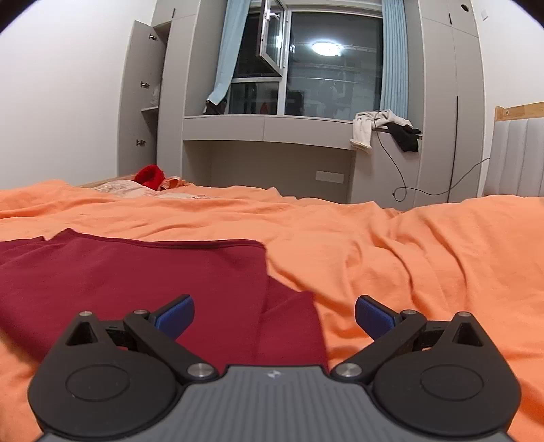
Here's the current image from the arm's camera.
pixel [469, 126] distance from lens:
5 feet
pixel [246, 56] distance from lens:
7 feet
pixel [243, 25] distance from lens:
6 feet
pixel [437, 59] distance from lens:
4 feet
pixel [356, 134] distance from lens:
5 feet
